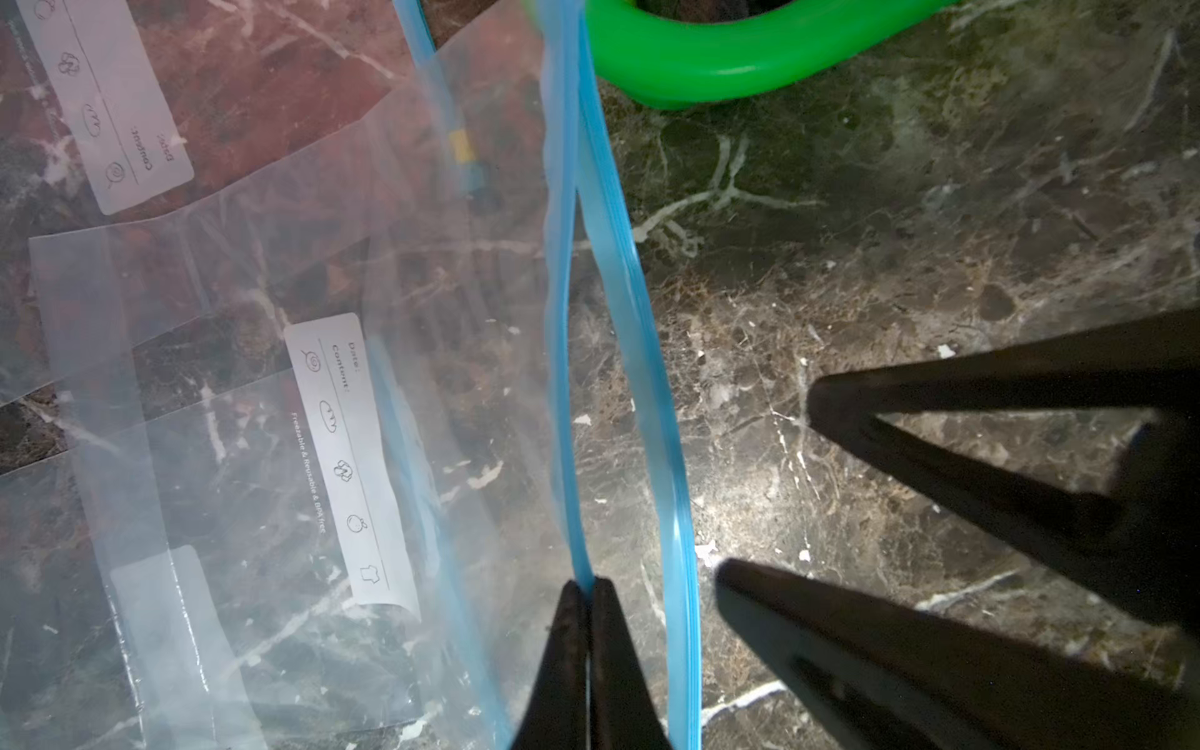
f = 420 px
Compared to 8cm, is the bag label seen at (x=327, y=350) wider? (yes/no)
No

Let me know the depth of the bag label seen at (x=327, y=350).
The camera is 21.6cm from the bag label seen at (x=327, y=350).

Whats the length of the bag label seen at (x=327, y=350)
Estimated 14.5cm.

